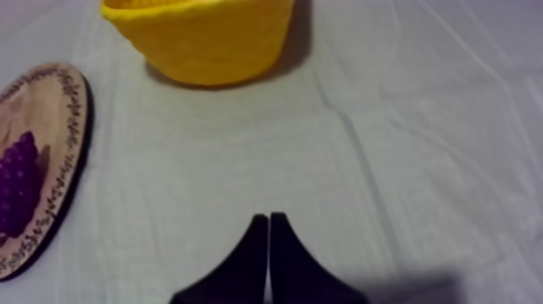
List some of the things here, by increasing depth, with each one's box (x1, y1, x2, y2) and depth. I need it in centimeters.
purple grape bunch: [0, 132, 40, 238], 23.4 cm
yellow basket: [101, 0, 295, 86], 23.6 cm
wooden plate: [0, 62, 93, 281], 31.6 cm

